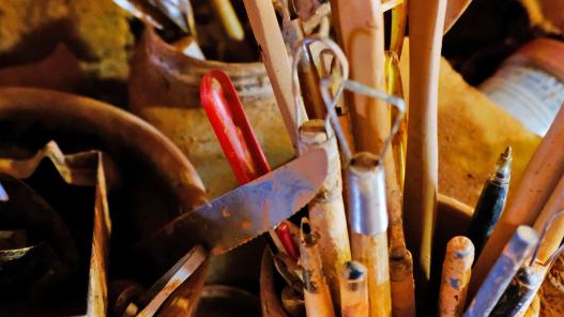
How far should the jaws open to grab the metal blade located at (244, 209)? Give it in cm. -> 2.3 centimeters
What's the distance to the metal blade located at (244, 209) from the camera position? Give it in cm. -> 44.2 centimeters
